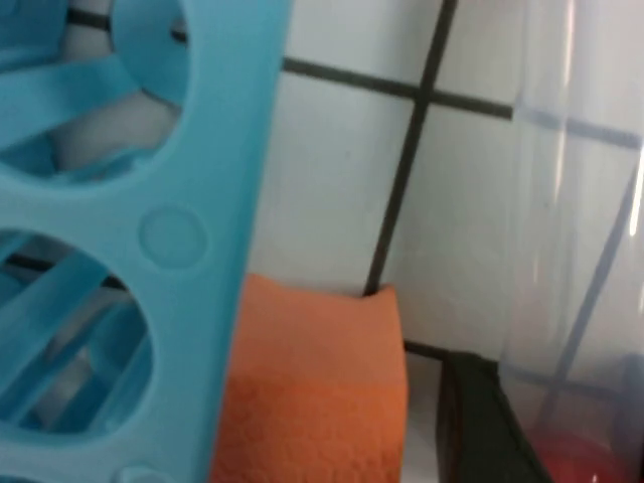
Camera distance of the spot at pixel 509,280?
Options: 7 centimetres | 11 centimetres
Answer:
11 centimetres
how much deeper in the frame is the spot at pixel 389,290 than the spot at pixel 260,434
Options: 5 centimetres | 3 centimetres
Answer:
3 centimetres
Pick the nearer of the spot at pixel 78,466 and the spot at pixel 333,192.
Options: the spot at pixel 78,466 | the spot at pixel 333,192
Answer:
the spot at pixel 78,466
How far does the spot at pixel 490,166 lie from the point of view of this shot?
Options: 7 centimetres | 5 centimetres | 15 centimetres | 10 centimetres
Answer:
10 centimetres
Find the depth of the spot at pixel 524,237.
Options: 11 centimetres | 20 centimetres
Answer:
11 centimetres
